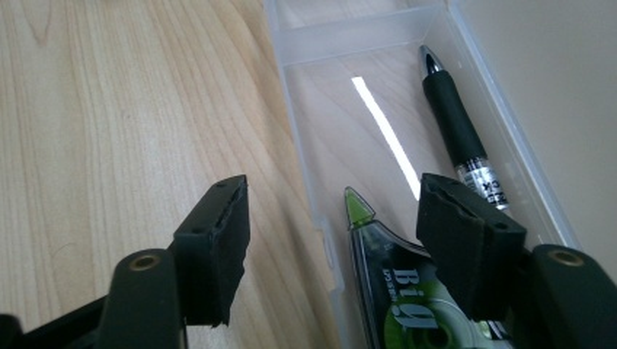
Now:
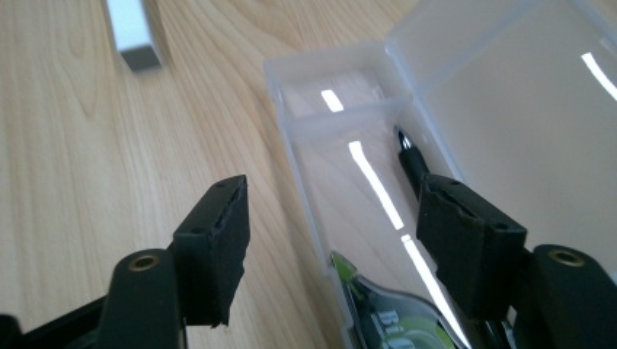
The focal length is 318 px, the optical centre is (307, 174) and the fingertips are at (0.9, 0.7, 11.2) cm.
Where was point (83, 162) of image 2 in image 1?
[32, 96]
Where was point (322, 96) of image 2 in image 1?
[327, 7]
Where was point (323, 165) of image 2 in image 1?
[324, 100]
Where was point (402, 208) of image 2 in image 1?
[418, 154]
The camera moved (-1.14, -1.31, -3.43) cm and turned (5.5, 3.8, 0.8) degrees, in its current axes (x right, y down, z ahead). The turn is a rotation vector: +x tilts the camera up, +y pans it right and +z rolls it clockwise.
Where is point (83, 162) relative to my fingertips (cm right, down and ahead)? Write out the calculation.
Same point in image 1: (32, 96)
Lens distortion: small
Without the rotation = (32, 96) rotated by (-5.5, -3.8, -0.8) degrees = (-2, 128)
Parallax in x = -2 - 83 = -85 px
Pixels from centre = -2 - 307 = -309 px
Depth = (focal length * move right - pixels from centre * move ahead) / parallax = (318 * (-1.14) - (-309) * (-3.43)) / (-85) = (-362.52 - 1059.87) / (-85) = -1422.39 / (-85) = 16.7 cm
Right of the camera = (x - centre x) * depth / focal length = (83 - 307) * 16.7 / 318 = -11.8 cm
Down from the camera = (y - centre y) * depth / focal length = (162 - 174) * 16.7 / 318 = -0.6 cm
From the fingertips = (right, down, depth) - fingertips = (-11.8, -0.6, 16.7) - (0.9, 0.7, 11.2) = (-12.7, -1.3, 5.5) cm
Would the fingertips close on that exact spot? no
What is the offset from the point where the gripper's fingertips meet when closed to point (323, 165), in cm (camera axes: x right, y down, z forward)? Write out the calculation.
Same point in image 1: (324, 100)
Lens distortion: small
Without the rotation = (324, 100) rotated by (-5.5, -3.8, -0.8) degrees = (302, 132)
Parallax in y = 132 - 165 = -33 px
Pixels from centre = 132 - 174 = -42 px
Depth = (focal length * move down - pixels from centre * move ahead) / parallax = (318 * (-1.31) - (-42) * (-3.43)) / (-33) = (-416.58 - 144.06) / (-33) = -560.64 / (-33) = 17.0 cm
Right of the camera = (x - centre x) * depth / focal length = (323 - 307) * 17.0 / 318 = 0.9 cm
Down from the camera = (y - centre y) * depth / focal length = (165 - 174) * 17.0 / 318 = -0.5 cm
From the fingertips = (right, down, depth) - fingertips = (0.9, -0.5, 17.0) - (0.9, 0.7, 11.2) = (0.0, -1.2, 5.8) cm
Would the fingertips close on that exact spot? no
